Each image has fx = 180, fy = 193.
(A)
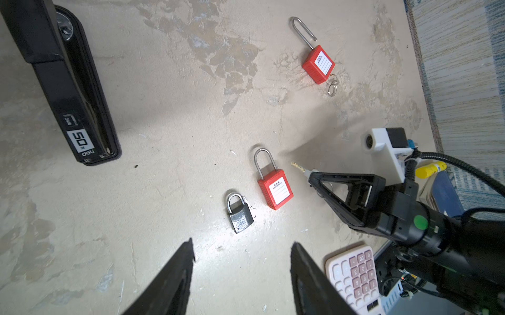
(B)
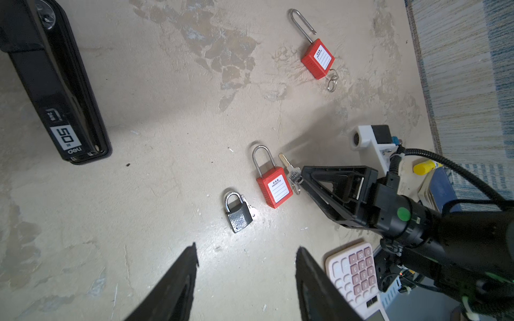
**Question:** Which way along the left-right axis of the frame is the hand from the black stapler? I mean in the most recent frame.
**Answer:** right

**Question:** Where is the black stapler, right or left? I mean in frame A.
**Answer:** left

